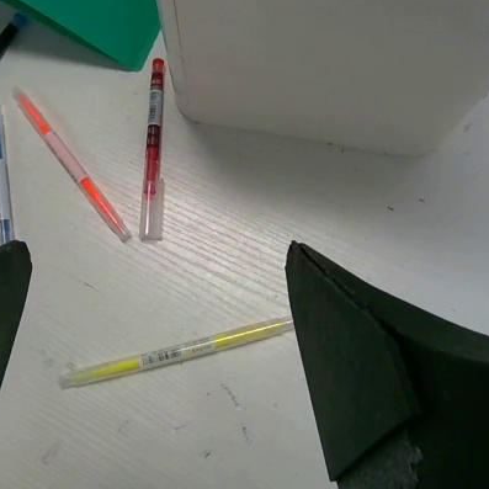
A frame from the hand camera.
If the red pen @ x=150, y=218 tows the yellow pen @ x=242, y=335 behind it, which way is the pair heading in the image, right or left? left
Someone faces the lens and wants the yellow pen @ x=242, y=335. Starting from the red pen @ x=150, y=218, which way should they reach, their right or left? left
